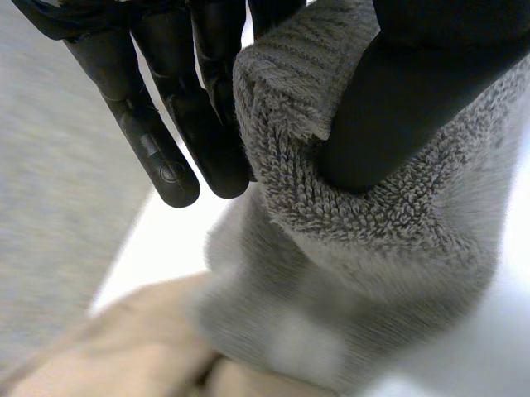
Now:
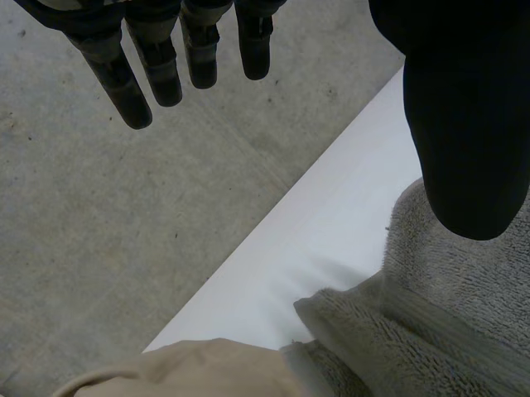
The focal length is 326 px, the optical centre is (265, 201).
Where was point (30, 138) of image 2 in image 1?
out of view
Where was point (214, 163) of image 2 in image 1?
[90, 133]
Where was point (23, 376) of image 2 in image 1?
out of view
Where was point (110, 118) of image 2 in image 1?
out of view
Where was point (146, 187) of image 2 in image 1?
[16, 175]
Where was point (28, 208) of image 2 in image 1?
out of view
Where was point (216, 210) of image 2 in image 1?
[107, 182]
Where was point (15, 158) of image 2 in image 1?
out of view
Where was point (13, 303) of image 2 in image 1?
out of view
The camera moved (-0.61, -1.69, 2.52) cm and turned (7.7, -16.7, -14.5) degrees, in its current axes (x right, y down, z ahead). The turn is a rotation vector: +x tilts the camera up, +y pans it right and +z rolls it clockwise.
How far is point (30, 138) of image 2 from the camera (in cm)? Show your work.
Same point in image 1: out of view, so can't triangulate
Estimated depth ≈ 50.8 cm
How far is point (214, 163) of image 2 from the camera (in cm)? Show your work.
Same point in image 1: (90, 133)
Lens distortion: small
With the camera's turn undone = (90, 133) rotated by (-7.7, 16.7, 14.5) degrees = (214, 156)
Disparity in y = 156 - 163 = -7 px, too small to triangulate
Estimated depth ≈ 60.4 cm
